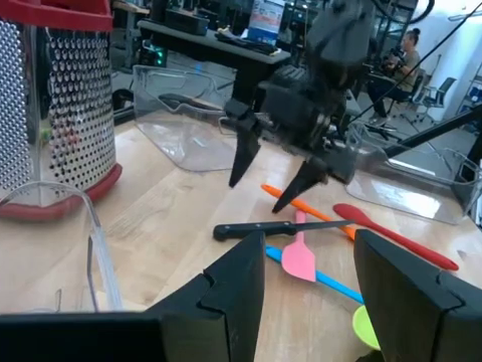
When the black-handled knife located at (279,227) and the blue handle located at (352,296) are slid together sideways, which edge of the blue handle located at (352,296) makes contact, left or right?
Left.
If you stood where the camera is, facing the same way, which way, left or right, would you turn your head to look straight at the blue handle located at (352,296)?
Right.
